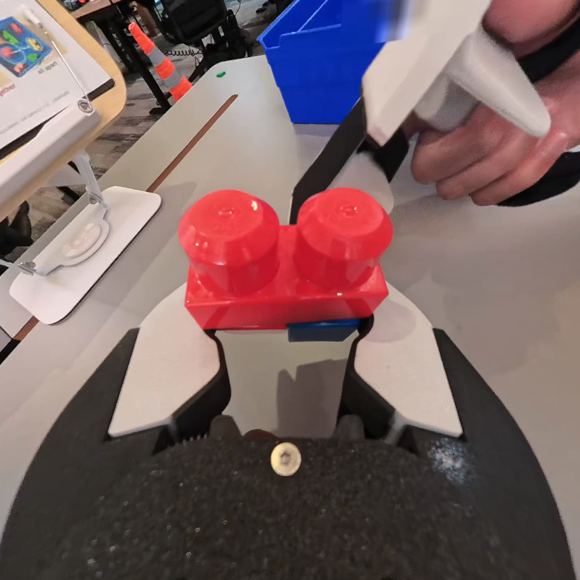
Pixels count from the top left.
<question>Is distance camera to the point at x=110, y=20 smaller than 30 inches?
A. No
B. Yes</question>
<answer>A.</answer>
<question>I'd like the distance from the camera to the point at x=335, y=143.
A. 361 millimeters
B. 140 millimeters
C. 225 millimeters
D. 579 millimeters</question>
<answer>B.</answer>
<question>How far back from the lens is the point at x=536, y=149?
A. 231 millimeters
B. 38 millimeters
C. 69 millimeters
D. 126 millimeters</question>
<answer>D.</answer>
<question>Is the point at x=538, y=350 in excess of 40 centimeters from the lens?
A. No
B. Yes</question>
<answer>A.</answer>
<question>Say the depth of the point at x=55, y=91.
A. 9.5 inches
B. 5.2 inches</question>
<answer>A.</answer>
